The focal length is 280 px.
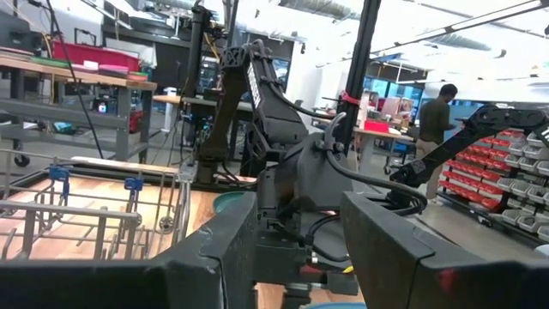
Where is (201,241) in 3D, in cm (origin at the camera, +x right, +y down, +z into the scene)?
(-1.8, 2.0, 6.7)

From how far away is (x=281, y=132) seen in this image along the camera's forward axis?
34.3 centimetres

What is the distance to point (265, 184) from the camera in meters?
0.330

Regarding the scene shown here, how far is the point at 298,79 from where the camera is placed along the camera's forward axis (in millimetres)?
5479

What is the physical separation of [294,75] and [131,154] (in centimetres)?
386.7

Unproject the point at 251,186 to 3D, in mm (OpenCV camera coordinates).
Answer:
(-70, 82, 777)

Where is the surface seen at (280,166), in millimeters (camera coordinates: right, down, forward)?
(3, 11, 299)

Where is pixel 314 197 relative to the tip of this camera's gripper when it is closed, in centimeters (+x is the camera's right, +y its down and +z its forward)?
(2.5, 1.9, 14.9)

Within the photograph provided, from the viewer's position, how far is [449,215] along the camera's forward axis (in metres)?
3.114

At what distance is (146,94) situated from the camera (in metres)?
2.581

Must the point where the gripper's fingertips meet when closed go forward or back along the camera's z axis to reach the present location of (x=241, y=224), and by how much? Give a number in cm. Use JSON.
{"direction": "back", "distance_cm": 3.3}

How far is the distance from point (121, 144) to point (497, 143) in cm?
397.0

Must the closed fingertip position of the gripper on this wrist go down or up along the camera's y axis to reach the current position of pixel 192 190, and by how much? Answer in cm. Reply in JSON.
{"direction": "down", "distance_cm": 6.9}

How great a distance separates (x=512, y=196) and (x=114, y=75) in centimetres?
382.7

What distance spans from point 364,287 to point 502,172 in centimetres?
381.2

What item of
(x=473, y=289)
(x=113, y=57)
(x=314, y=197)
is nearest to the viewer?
(x=473, y=289)

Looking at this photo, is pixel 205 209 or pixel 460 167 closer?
pixel 205 209

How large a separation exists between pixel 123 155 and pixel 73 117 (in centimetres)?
45.8

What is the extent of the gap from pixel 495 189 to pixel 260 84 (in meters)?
3.530

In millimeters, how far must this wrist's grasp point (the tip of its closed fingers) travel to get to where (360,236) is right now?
27

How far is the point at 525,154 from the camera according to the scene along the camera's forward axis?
2949 millimetres

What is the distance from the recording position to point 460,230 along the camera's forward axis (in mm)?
2700

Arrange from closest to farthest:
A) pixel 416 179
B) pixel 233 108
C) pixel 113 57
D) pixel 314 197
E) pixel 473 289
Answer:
pixel 473 289, pixel 314 197, pixel 233 108, pixel 416 179, pixel 113 57

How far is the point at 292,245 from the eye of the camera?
25.5 centimetres

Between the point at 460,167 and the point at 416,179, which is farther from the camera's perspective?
the point at 460,167

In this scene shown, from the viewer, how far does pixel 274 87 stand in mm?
409

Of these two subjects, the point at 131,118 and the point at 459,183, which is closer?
the point at 131,118
